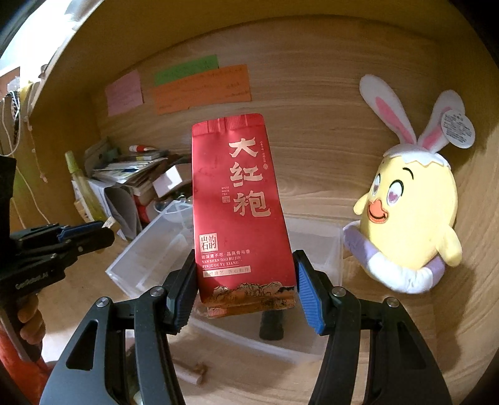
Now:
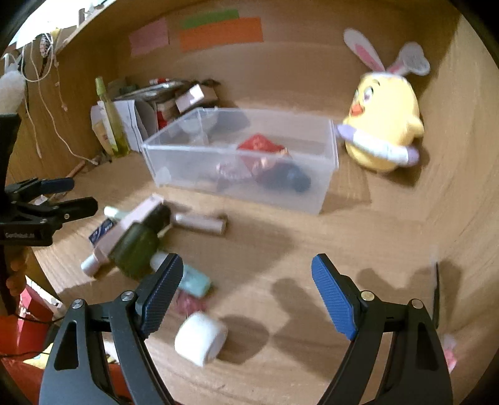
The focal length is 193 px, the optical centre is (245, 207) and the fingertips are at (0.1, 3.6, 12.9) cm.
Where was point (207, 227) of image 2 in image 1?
[183, 378]
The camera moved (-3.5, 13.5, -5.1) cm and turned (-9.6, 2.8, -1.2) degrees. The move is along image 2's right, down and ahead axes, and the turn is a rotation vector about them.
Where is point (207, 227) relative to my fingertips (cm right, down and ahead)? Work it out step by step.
Same point in image 1: (183, 378)
Lens distortion: too large to triangulate
Estimated depth ~ 21.5 cm
Right of the camera = (x - centre x) * depth / focal length = (207 - 245) * 21.5 / 193 = -4.2 cm
Down from the camera = (y - centre y) * depth / focal length = (227 - 207) * 21.5 / 193 = 2.2 cm
From the fingertips = (right, down, depth) - fingertips = (-4.2, 2.2, 21.5) - (0.1, 3.6, 12.9) = (-4.3, -1.4, 8.6) cm
Between the fingers? no
